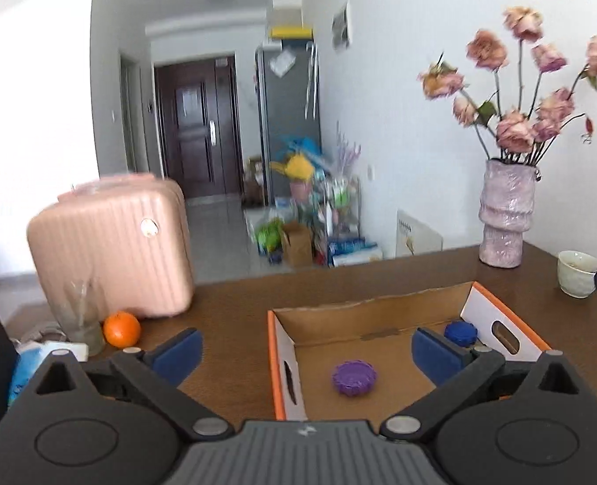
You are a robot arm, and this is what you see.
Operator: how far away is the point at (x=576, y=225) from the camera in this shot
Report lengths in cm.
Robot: 60 centimetres.
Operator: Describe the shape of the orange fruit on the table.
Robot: The orange fruit is round, like a ball.
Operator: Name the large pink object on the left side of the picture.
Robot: It is a pink suitcase.
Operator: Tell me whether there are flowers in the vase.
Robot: Yes, there are.
